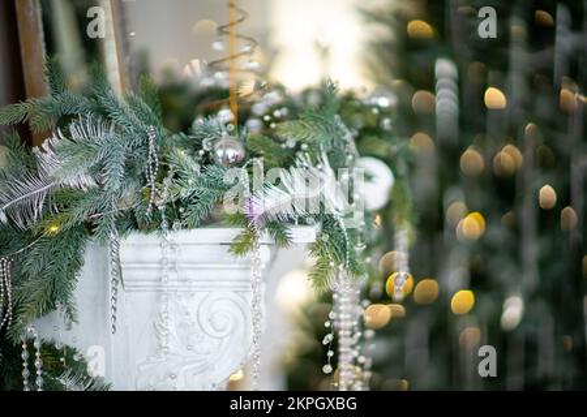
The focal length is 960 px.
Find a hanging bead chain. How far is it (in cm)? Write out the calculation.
Position in the image: (165, 267)
Opposite edges: (165, 355), (170, 171)
Apparent size = √((170 - 165)² + (355 - 171)²) = 184 px
True size ≈ 25.0 cm
Distance from the camera = focal length × true size / apparent size = 960 × 25.0 / 184 = 130.4 cm
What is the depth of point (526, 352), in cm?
171.7
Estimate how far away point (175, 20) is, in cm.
175.4
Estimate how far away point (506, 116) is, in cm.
170.7
